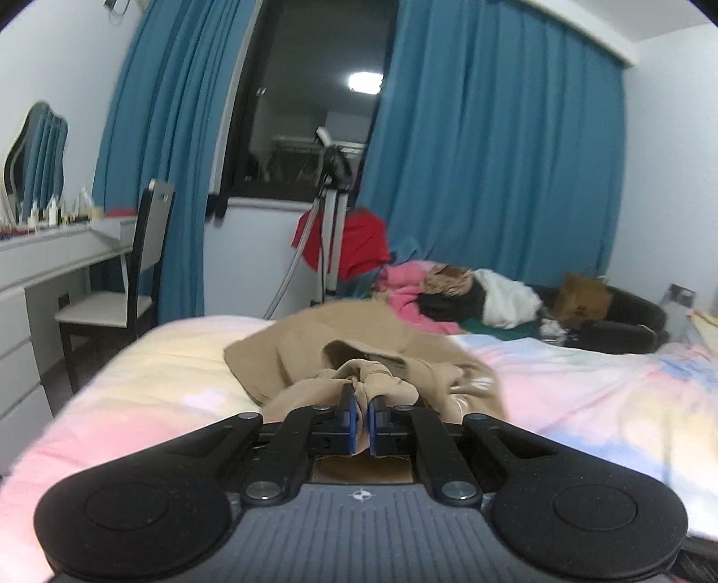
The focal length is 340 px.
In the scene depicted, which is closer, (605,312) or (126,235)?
(126,235)

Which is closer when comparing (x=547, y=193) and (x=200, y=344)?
(x=200, y=344)

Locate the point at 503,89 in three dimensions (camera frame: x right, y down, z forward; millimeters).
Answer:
(751, -1198, 1395)

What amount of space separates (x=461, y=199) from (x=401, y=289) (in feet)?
2.032

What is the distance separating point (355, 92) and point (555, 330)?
1.610 meters

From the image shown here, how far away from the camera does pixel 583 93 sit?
4.598 feet

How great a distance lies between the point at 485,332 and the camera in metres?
1.221

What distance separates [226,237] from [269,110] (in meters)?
0.756

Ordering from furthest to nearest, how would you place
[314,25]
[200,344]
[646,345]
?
[314,25]
[646,345]
[200,344]

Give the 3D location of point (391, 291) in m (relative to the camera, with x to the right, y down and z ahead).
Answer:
(0.119, -0.088, 1.403)

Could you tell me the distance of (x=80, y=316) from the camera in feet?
3.215

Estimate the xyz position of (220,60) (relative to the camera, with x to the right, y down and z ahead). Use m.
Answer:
(-0.717, -1.264, 1.216)

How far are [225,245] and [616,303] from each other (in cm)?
211.7

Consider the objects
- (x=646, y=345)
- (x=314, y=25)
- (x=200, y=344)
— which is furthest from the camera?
(x=314, y=25)

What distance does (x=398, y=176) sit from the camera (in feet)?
4.926

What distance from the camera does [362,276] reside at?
142.7 centimetres

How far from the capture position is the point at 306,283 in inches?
61.45

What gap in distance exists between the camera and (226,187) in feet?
5.237

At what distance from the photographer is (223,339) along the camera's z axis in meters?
0.490

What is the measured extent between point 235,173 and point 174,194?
48.1 cm

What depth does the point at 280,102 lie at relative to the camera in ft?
5.101

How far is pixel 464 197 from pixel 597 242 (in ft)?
3.168
